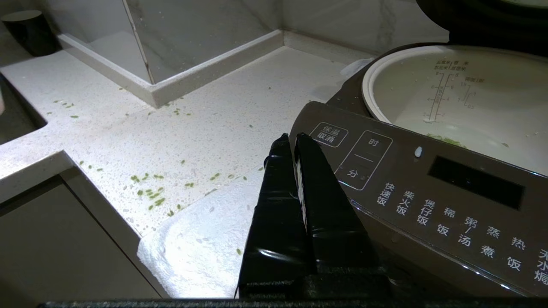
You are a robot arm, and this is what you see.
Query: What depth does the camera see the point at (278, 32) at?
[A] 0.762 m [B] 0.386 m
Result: A
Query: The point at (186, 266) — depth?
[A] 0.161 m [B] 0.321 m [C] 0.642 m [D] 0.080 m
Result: B
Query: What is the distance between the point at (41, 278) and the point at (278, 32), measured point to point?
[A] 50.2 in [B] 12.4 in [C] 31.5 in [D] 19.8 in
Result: C
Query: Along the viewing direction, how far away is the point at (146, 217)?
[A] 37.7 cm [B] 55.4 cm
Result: A
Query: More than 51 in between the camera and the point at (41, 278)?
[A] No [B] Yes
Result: A
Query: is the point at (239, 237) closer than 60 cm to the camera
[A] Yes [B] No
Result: A
